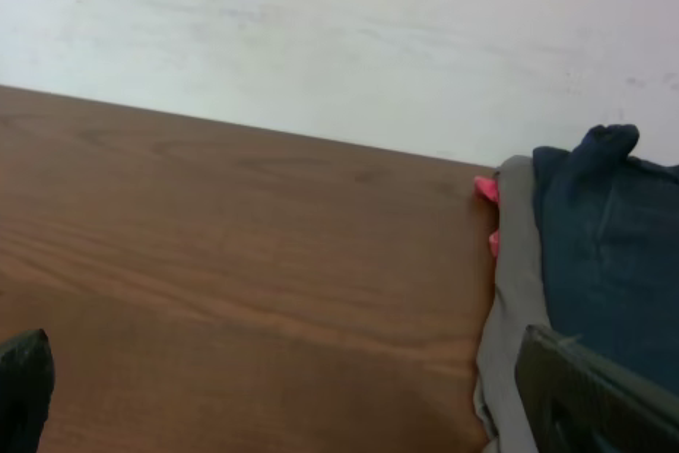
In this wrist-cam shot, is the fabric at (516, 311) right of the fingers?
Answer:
yes
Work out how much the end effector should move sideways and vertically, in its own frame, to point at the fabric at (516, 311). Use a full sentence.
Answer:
In the gripper's own frame, pointing the fingers straight at the fabric at (516, 311) calls for a shift of 6.3 in right and 5.4 in down.
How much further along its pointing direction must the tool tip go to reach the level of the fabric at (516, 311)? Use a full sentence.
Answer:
The approach-axis offset between the TCP and the fabric at (516, 311) is 7.5 in.
